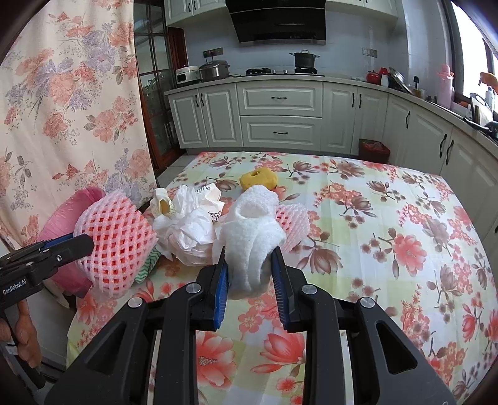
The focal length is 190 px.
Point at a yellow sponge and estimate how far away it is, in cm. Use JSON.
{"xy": [263, 176], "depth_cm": 37.7}
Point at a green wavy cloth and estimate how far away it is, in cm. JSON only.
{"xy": [146, 270], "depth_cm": 24.7}
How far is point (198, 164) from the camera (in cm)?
51.9
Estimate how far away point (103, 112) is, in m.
0.45
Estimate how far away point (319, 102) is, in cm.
136.0
